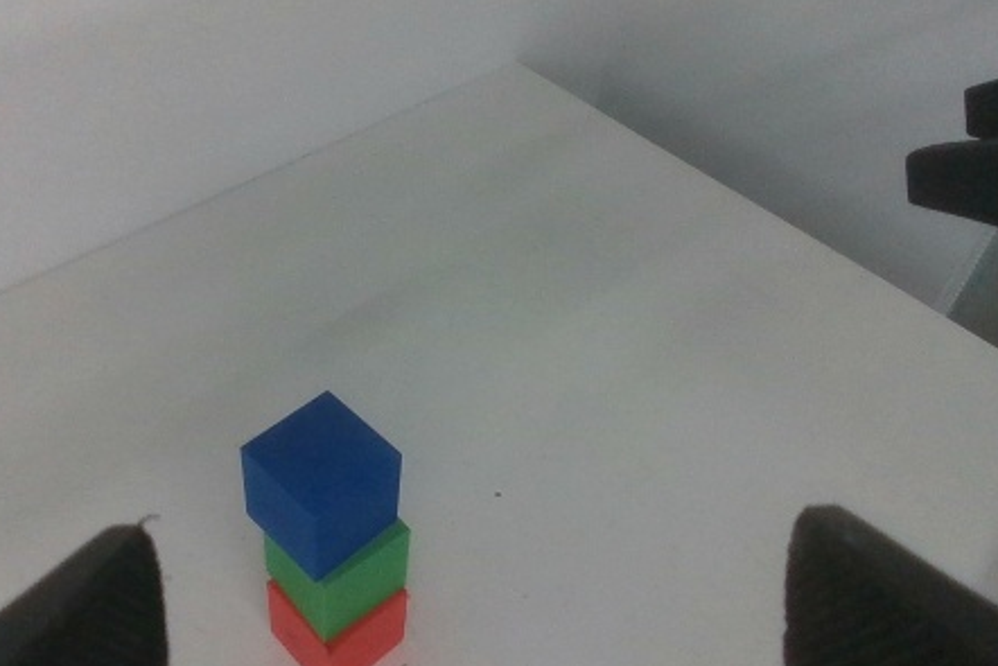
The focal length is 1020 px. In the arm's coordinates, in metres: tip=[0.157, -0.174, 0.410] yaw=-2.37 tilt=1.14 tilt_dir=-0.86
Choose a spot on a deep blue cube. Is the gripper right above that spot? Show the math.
Deep blue cube: at (321, 466)
Going straight down, the gripper lands: below the image
Gap right in the image ~ -0.027 m
Gap up in the image ~ 0.198 m
Image right, in the arm's axes = (cos(yaw), sin(yaw)) = (cos(-2.37), sin(-2.37)) = (-0.717, -0.697)
Image up, in the arm's axes = (-sin(yaw), cos(yaw)) = (0.697, -0.717)
Move = gap right * image right + gap up * image up = -0.027 * (-0.717, -0.697) + 0.198 * (0.697, -0.717) = (0.157, -0.123) m
Target = tip + move = (0.157, -0.174) + (0.157, -0.123) = (0.314, -0.297) m
Distance to move = sqrt(0.157**2 + (-0.123)**2) = 0.199 m
Lined up (within 0.02 m)? 0.199 >= 0.02, so no
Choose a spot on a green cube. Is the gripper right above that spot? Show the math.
Green cube: at (333, 599)
Going straight down, the gripper lands: below the image
Gap right in the image ~ -0.020 m
Gap up in the image ~ 0.172 m
Image right, in the arm's axes = (cos(yaw), sin(yaw)) = (cos(-2.37), sin(-2.37)) = (-0.717, -0.697)
Image up, in the arm's axes = (-sin(yaw), cos(yaw)) = (0.697, -0.717)
Move = gap right * image right + gap up * image up = -0.020 * (-0.717, -0.697) + 0.172 * (0.697, -0.717) = (0.134, -0.109) m
Target = tip + move = (0.157, -0.174) + (0.134, -0.109) = (0.291, -0.283) m
Distance to move = sqrt(0.134**2 + (-0.109)**2) = 0.173 m
Lined up (within 0.02 m)? 0.173 >= 0.02, so no
